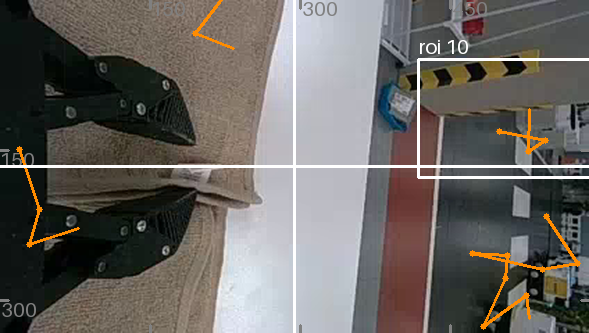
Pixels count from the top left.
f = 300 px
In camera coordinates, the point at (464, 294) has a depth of 3.47 m.
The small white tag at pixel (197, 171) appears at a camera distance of 0.22 m.
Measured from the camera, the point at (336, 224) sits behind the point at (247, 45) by 0.11 m.
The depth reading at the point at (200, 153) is 0.23 m.
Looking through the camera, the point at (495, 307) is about 4.12 m away.
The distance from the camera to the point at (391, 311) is 2.17 m.
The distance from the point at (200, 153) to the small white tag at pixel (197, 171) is 0.02 m.
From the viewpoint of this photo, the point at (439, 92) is 2.14 m away.
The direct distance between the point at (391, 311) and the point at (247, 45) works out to 2.35 m.
